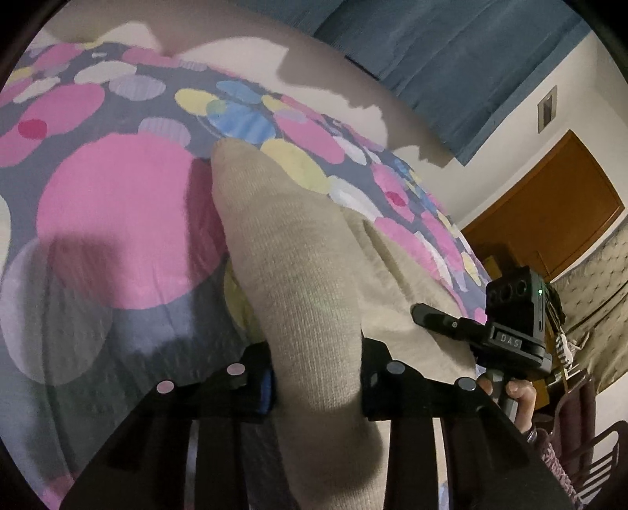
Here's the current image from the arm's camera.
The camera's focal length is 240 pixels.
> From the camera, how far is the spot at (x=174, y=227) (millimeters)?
139 millimeters
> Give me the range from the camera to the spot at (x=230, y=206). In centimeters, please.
13.2 centimeters
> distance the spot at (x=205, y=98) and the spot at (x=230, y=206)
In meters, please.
0.248 meters
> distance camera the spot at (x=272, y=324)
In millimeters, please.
93 millimeters
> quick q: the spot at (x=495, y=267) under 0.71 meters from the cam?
no
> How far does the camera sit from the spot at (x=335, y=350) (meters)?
0.083 meters
